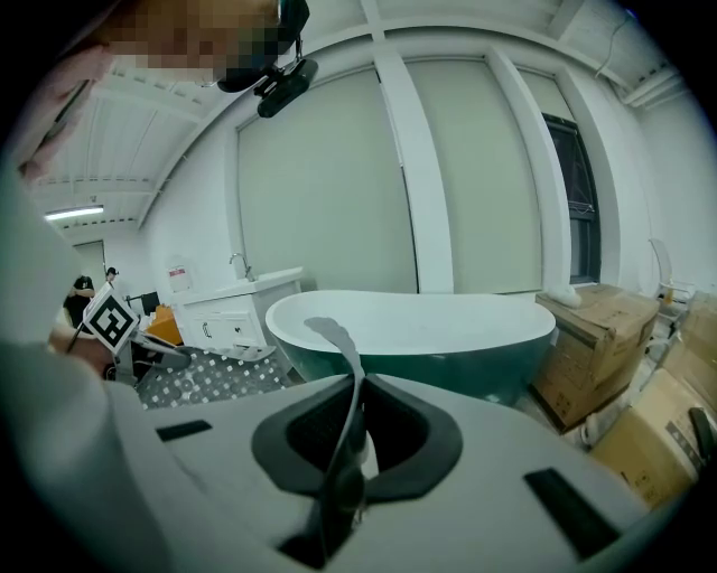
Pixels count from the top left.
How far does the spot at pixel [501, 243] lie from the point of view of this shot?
around 96.7 cm
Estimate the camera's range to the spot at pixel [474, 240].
around 100.9 cm
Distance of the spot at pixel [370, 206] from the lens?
around 114.7 cm
